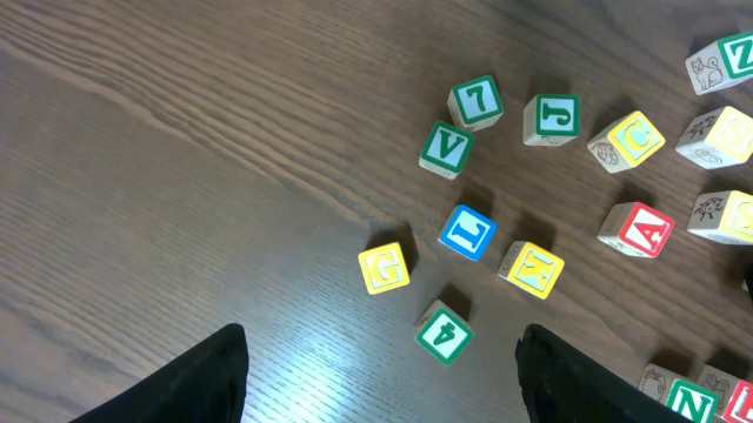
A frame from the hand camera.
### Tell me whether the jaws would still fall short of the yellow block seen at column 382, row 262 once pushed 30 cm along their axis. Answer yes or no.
no

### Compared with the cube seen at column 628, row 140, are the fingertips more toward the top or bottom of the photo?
bottom

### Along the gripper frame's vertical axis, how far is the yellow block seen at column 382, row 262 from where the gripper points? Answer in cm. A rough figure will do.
down: 8 cm

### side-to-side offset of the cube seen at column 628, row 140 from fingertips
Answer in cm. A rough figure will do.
right: 17 cm

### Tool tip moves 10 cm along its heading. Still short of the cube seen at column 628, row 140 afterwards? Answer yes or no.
yes

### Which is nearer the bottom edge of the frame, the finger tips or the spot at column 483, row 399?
the spot at column 483, row 399

